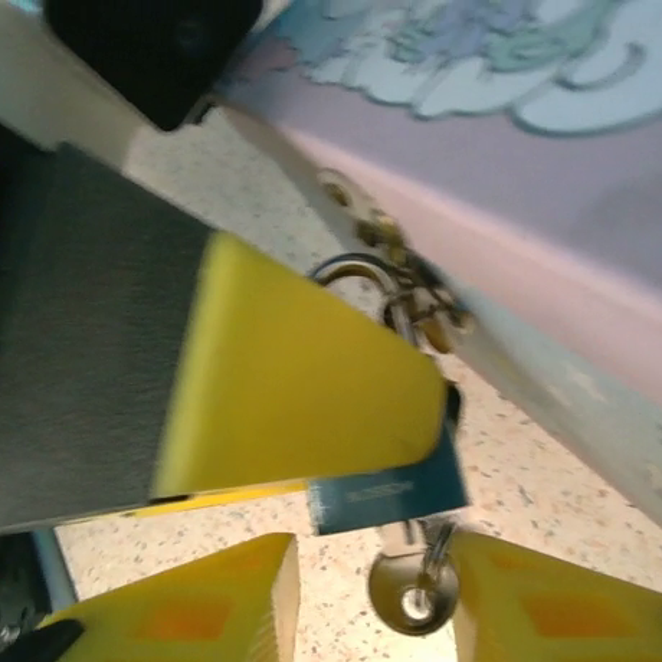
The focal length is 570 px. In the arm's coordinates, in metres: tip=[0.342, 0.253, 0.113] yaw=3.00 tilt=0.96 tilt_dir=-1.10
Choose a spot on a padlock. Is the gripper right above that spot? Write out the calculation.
Padlock: at (384, 497)
Spot straight below the gripper: (588, 534)
Offset right in the picture ≈ 0.009 m (measured parallel to the ground, though from here the point appears left of the landing spot)
Offset up in the picture ≈ 0.010 m
Picture right, in the arm's axes = (cos(yaw), sin(yaw)) = (cos(3.00), sin(3.00)) = (-0.990, 0.141)
Picture up, in the arm's axes = (-sin(yaw), cos(yaw)) = (-0.141, -0.990)
Move = offset right × picture right + offset up × picture up = 0.009 × (-0.990, 0.141) + 0.010 × (-0.141, -0.990) = (-0.010, -0.009) m
Goal = tip + move = (0.342, 0.253) + (-0.010, -0.009) = (0.332, 0.244) m
Distance to move = √((-0.010)² + (-0.009)²) = 0.013 m
Lined up (within 0.02 m)? 0.013 < 0.02, so yes
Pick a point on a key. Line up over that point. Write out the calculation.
Key: at (409, 593)
Spot straight below the gripper: (588, 534)
Offset right in the picture ≈ 0.008 m (measured parallel to the ground, though from here the point appears left of the landing spot)
Offset up in the picture ≈ -0.004 m
Picture right, in the arm's axes = (cos(yaw), sin(yaw)) = (cos(3.00), sin(3.00)) = (-0.990, 0.141)
Picture up, in the arm's axes = (-sin(yaw), cos(yaw)) = (-0.141, -0.990)
Move = offset right × picture right + offset up × picture up = 0.008 × (-0.990, 0.141) + (-0.004) × (-0.141, -0.990) = (-0.007, 0.005) m
Goal = tip + move = (0.342, 0.253) + (-0.007, 0.005) = (0.335, 0.258) m
Distance to move = √((-0.007)² + 0.005²) = 0.009 m
Lined up to begin with (within 0.02 m)? 0.009 < 0.02, so yes
